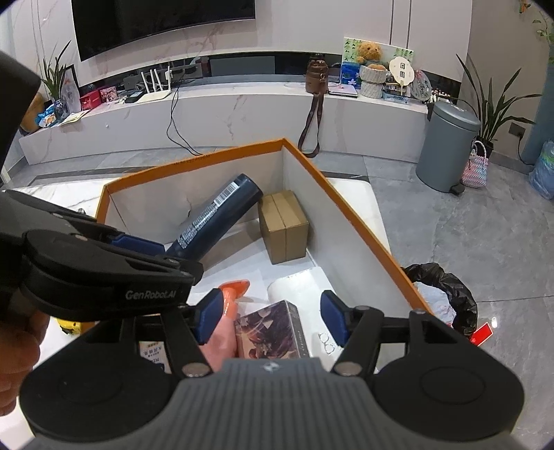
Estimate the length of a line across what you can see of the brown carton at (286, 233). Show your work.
Real span ≈ 8.0 cm
Endpoints: (276, 192), (293, 260)
Apparent span = √((293 − 276)² + (260 − 192)²) = 70 px
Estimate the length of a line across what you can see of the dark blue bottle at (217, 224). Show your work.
Real span ≈ 3.5 cm
Endpoints: (203, 210), (225, 233)
Apparent span = √((225 − 203)² + (233 − 210)²) = 32 px
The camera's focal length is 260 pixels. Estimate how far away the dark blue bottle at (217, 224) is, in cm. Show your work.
Distance = focal length × real span / apparent span = 260 × 3.5 / 32 = 28.4 cm
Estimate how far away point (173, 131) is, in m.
1.290
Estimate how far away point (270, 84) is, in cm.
123.8
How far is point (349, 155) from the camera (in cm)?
126.3
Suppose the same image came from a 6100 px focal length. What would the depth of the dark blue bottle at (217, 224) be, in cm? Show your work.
Distance = focal length × real span / apparent span = 6100 × 3.5 / 32 = 667.2 cm
